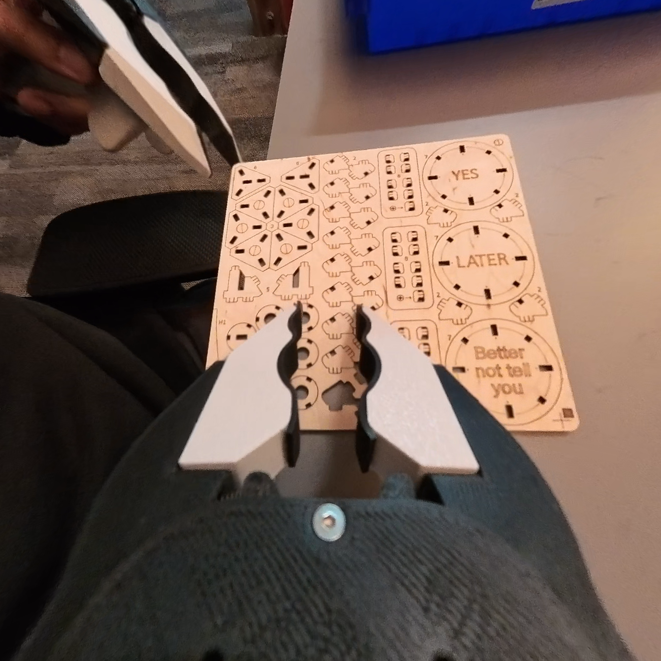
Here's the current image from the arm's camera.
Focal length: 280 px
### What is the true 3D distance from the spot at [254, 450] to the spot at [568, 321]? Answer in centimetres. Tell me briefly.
Looks like 16.6 centimeters.

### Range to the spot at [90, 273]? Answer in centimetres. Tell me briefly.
That's 24.0 centimeters.

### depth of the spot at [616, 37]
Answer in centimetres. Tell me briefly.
The depth is 19.6 centimeters.

